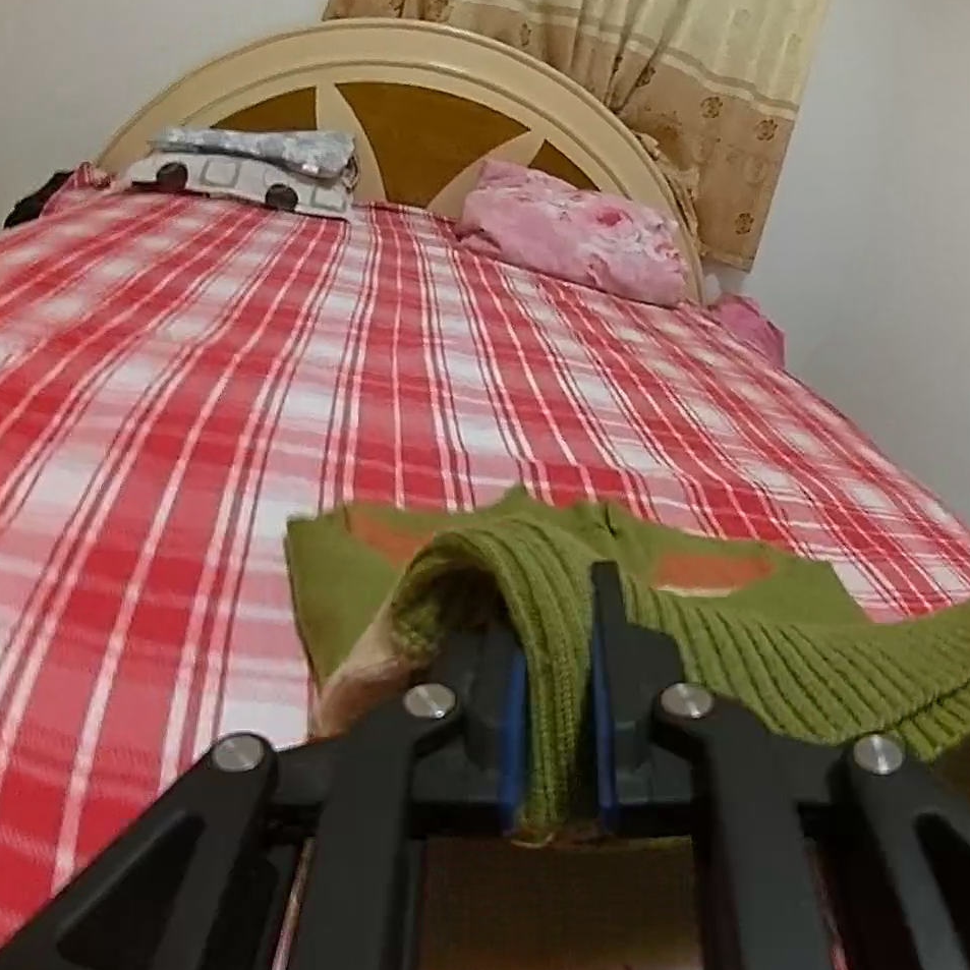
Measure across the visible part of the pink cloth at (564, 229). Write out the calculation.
True size ~ 55.2 cm
Edge pixels: (466, 199), (685, 268)
Size in pixels = sqrt((685 - 466)**2 + (268 - 199)**2) = 230 px
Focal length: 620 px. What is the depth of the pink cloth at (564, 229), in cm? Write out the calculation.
Depth = focal length * true size / size in pixels = 620 * 55.2 / 230 = 148.8 cm
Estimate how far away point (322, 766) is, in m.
0.07
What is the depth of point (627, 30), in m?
1.53
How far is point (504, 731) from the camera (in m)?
0.08
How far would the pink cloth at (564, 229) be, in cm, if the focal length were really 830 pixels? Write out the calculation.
Depth = focal length * true size / size in pixels = 830 * 55.2 / 230 = 199.2 cm
